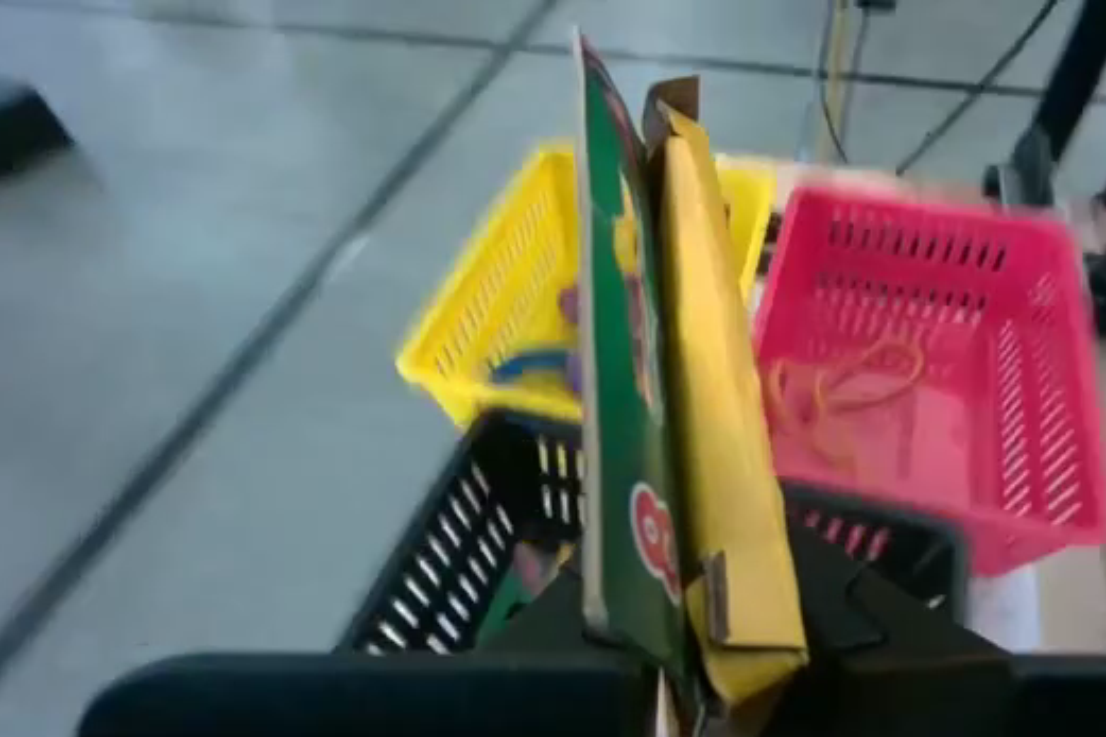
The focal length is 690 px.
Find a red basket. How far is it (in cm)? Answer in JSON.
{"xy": [952, 279], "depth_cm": 31.3}
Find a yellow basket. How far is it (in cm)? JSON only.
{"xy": [493, 319], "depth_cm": 29.5}
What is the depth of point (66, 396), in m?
1.349
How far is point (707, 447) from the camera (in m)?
0.083
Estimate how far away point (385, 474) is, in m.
1.179
